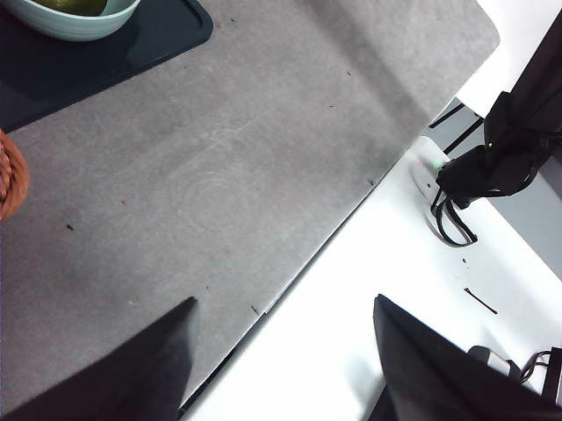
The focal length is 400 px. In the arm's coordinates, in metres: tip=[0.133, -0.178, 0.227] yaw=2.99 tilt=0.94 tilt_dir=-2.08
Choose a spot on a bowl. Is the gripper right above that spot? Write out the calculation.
Bowl: pixel (70, 22)
Going straight down, the gripper lands at: (163, 378)
Gap right in the picture ≈ -0.120 m
Gap up in the picture ≈ 0.253 m
Picture right, in the arm's axes = (cos(yaw), sin(yaw)) = (cos(2.99), sin(2.99)) = (-0.989, 0.151)
Picture up, in the arm's axes = (-sin(yaw), cos(yaw)) = (-0.151, -0.989)
Move = gap right * picture right + gap up * picture up = -0.120 * (-0.989, 0.151) + 0.253 * (-0.151, -0.989) = (0.080, -0.268) m
Goal = tip + move = (0.133, -0.178) + (0.080, -0.268) = (0.213, -0.446) m
Distance to move = sqrt(0.080^2 + (-0.268)^2) = 0.280 m
Lined up (within 0.02 m)? 0.280 >= 0.02, so no
